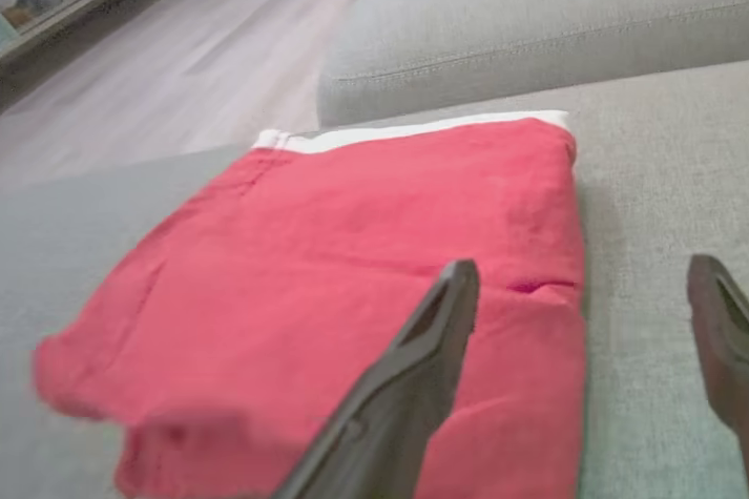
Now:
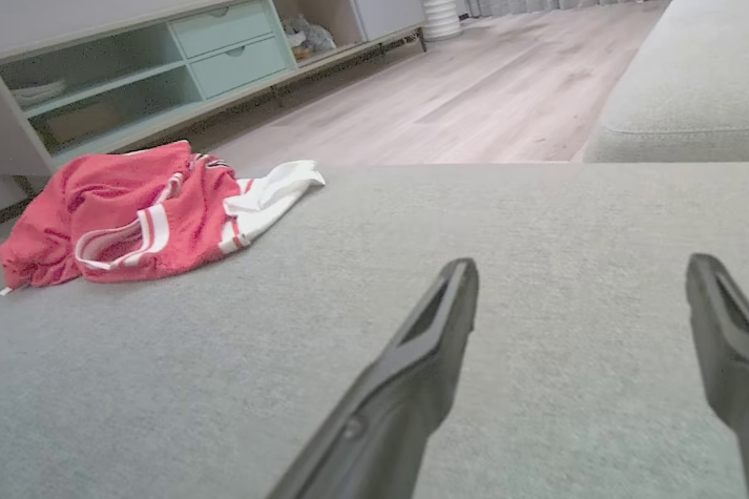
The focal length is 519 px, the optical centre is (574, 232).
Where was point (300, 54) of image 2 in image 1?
[19, 16]
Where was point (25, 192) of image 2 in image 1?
out of view
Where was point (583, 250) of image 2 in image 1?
hidden
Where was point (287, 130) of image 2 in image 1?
[26, 117]
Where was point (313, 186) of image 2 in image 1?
out of view
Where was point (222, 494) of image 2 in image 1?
out of view
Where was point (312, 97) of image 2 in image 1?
[53, 66]
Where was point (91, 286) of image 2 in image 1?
out of view
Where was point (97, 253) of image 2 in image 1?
out of view
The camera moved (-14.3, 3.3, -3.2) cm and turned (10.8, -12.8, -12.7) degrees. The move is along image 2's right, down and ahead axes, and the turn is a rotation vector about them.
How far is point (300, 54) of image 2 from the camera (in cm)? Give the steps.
Same point in image 1: (19, 16)
Lens distortion: too large to triangulate
Depth ~ 243.9 cm
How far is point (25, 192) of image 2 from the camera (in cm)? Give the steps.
Same point in image 1: out of view, so can't triangulate
Depth ~ 168.1 cm
